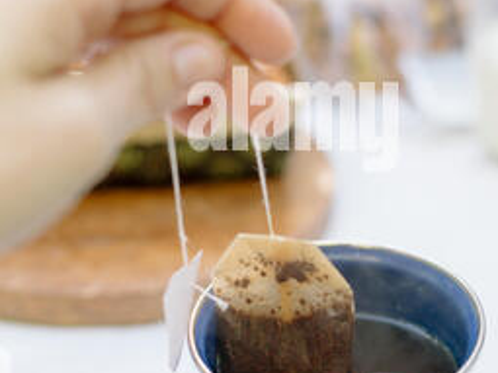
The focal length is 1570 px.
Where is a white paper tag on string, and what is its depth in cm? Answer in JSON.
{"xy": [180, 307], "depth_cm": 45.3}
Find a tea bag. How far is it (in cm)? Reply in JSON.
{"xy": [284, 319], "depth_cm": 45.4}
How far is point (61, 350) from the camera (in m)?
0.578
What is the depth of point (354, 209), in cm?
66.7
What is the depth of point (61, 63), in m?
0.450
